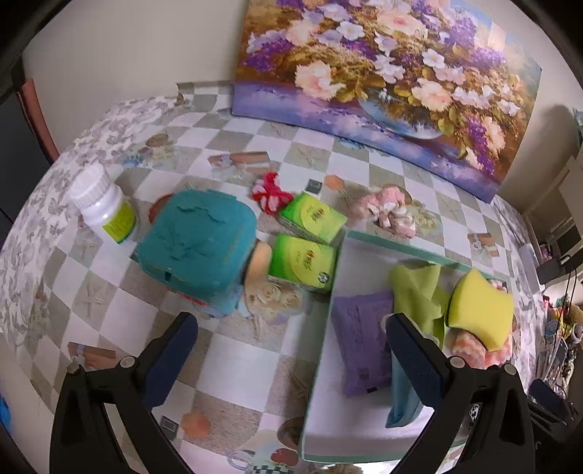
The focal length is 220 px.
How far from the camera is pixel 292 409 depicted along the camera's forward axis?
172 mm

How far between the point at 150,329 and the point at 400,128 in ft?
1.568

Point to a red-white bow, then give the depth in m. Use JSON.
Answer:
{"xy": [272, 193], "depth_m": 0.260}

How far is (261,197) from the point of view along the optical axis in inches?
10.29

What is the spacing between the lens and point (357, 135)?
0.357 metres

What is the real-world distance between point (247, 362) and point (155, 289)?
127 millimetres

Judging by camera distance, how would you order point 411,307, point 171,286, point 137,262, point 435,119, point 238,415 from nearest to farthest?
point 171,286
point 238,415
point 411,307
point 137,262
point 435,119

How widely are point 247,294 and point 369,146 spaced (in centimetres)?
34.0

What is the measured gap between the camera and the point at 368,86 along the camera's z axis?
0.947ft

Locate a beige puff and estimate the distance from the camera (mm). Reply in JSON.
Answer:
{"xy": [259, 263], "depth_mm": 192}

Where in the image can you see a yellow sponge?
(479, 314)

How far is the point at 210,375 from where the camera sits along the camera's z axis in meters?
0.179

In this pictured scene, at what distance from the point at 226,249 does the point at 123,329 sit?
168 mm

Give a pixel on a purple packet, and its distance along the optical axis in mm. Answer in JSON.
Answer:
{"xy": [361, 346], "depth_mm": 178}

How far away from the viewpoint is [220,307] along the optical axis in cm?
18.0

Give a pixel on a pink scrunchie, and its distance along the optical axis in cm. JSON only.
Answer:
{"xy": [390, 208], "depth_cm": 24.3}

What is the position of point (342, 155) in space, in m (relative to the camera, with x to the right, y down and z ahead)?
(0.087, -0.157, 0.342)

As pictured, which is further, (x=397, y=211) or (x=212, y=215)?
(x=397, y=211)

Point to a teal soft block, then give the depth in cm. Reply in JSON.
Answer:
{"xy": [197, 248], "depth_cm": 14.5}

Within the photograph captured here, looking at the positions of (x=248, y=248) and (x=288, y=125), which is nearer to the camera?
(x=248, y=248)

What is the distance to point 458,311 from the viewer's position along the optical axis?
190 mm

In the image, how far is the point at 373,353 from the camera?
17.4 centimetres

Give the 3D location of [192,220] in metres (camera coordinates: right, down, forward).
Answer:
(-0.072, -0.023, 0.154)
